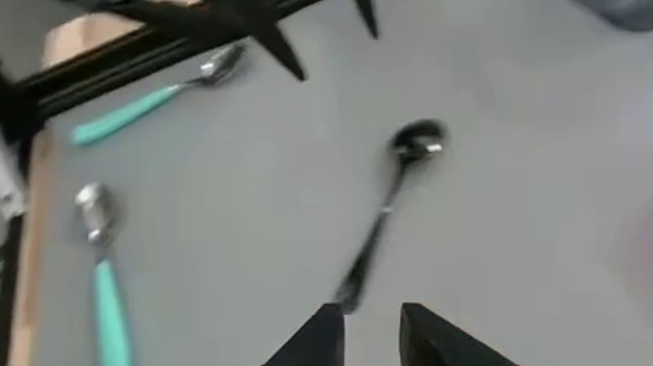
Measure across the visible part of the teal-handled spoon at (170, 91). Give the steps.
Real size ≈ 18.9 cm
Edge pixels: (74, 143), (243, 54)
Apparent size = √((243 − 74)² + (143 − 54)²) = 191 px
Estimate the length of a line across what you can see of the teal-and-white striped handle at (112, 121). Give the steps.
Real size ≈ 11.9 cm
Edge pixels: (71, 140), (180, 91)
Apparent size = √((180 − 71)² + (140 − 91)²) = 120 px
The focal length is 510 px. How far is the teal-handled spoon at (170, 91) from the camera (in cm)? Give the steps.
Distance = focal length × real size / apparent size = 510 × 18.9 / 191 = 50.5 cm
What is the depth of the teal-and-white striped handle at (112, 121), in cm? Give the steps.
Distance = focal length × real size / apparent size = 510 × 11.9 / 120 = 50.6 cm
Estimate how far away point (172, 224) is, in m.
0.42
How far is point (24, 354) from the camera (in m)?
0.39
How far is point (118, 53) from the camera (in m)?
0.54
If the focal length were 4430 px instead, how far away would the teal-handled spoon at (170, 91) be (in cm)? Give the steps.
Distance = focal length × real size / apparent size = 4430 × 18.9 / 191 = 438.4 cm
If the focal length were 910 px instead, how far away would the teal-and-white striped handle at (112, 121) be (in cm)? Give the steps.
Distance = focal length × real size / apparent size = 910 × 11.9 / 120 = 90.2 cm
